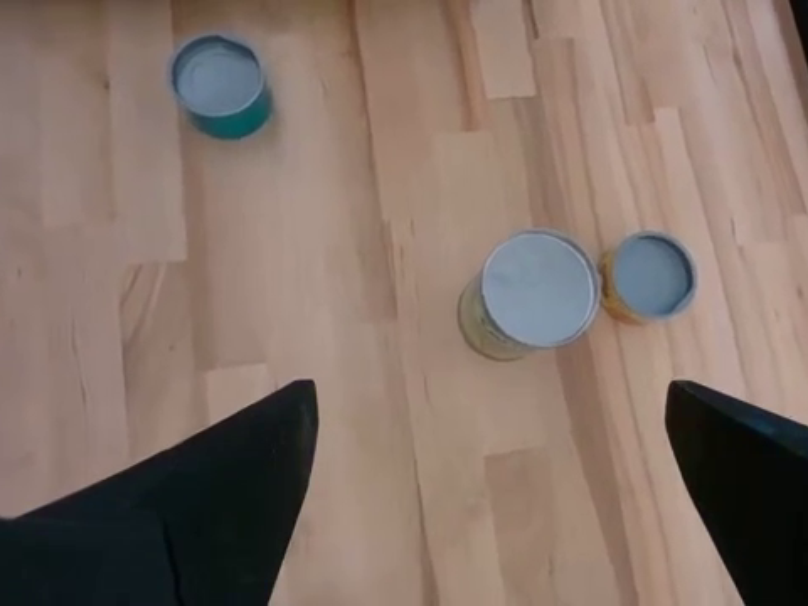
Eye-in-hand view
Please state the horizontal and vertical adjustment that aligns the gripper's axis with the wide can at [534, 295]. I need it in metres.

0.038 metres to the right, 0.046 metres down

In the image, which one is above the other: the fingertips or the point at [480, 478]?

The fingertips

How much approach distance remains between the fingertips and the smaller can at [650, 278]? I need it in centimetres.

Around 28.2 centimetres

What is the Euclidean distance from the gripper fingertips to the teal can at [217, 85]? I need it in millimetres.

Around 363 millimetres

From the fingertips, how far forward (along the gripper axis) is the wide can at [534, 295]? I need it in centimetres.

Around 19.6 centimetres

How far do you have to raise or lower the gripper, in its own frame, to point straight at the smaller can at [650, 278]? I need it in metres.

0.063 metres down

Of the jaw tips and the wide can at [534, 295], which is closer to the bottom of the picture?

The jaw tips

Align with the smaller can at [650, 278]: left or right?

Right

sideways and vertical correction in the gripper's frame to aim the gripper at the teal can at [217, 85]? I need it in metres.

0.171 metres to the left, 0.068 metres up

